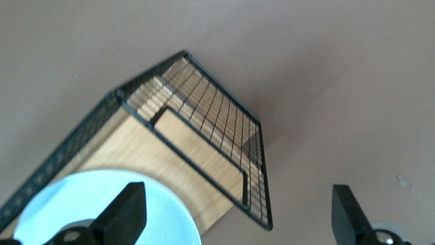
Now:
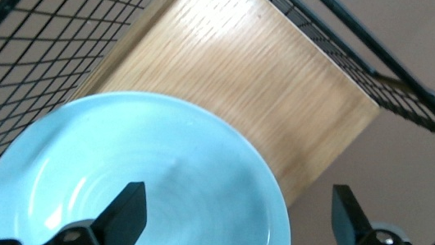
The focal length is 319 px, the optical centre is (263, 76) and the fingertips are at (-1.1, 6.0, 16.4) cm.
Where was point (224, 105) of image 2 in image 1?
[165, 172]
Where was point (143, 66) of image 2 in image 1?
[114, 148]
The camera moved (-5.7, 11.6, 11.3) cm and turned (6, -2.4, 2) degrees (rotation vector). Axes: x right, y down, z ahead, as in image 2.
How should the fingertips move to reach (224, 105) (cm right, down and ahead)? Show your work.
Match in image 1: (165, 172)
Lens distortion: small
Corrected for the turn = (165, 172) rotated by (-6, 2.4, -2) degrees = (180, 212)
Shift in y = 212 - 105 = 107 px
Pixels from centre = 212 - 76 = 136 px
Depth = (focal length × move down - pixels from centre × move ahead) / shift = (319 × 11.6 - 136 × 11.3) / 107 = (3700.4 - 1536.8) / 107 = 2163.6 / 107 = 20.2 cm
Right of the camera = (x - centre x) × depth / focal length = (224 - 263) × 20.2 / 319 = -2.5 cm
Down from the camera = (y - centre y) × depth / focal length = (105 - 76) × 20.2 / 319 = 1.8 cm
Offset = (right, down, depth) - fingertips = (-2.5, 1.8, 20.2) - (-1.1, 6.0, 16.4) = (-1.4, -4.2, 3.8) cm
Would closing now pinch that exact spot? no
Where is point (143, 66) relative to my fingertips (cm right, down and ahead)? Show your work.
Match in image 1: (114, 148)
Lens distortion: small
Corrected for the turn = (114, 148) rotated by (-6, 2.4, -2) degrees = (129, 187)
Shift in y = 187 - 66 = 121 px
Pixels from centre = 187 - 76 = 111 px
Depth = (focal length × move down - pixels from centre × move ahead) / shift = (319 × 11.6 - 111 × 11.3) / 121 = (3700.4 - 1254.3) / 121 = 2446.1 / 121 = 20.2 cm
Right of the camera = (x - centre x) × depth / focal length = (143 - 263) × 20.2 / 319 = -7.6 cm
Down from the camera = (y - centre y) × depth / focal length = (66 - 76) × 20.2 / 319 = -0.6 cm
Offset = (right, down, depth) - fingertips = (-7.6, -0.6, 20.2) - (-1.1, 6.0, 16.4) = (-6.5, -6.6, 3.8) cm
Would closing now pinch that exact spot? no
